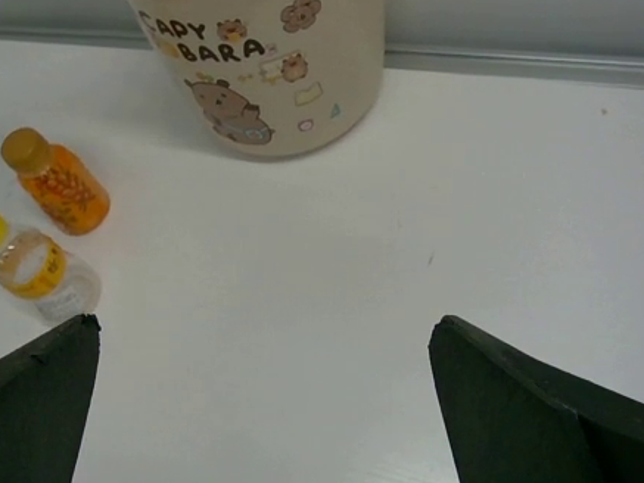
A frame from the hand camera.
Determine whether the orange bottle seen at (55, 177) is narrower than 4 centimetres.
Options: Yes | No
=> No
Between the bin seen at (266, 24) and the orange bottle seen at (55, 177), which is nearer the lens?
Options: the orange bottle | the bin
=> the bin
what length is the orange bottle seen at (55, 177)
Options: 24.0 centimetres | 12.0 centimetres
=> 12.0 centimetres
